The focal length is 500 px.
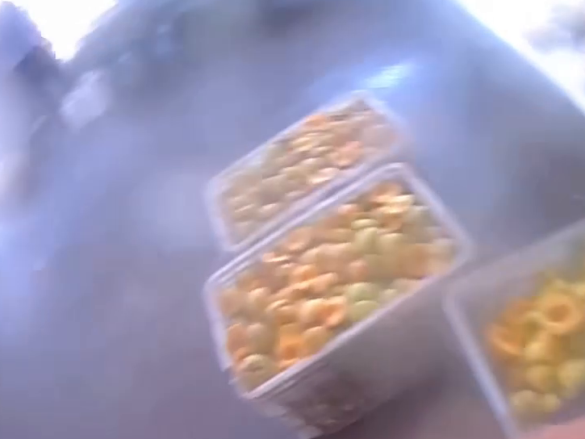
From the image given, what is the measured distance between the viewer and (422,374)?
0.935 meters

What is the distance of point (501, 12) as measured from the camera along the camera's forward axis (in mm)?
1140

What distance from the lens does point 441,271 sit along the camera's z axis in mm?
861

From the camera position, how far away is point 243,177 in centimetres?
129.9

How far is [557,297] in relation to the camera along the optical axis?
67.3cm

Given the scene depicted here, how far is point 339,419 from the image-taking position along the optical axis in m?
0.990

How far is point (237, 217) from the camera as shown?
120.4 centimetres

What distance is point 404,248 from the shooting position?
923mm

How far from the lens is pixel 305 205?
1138mm
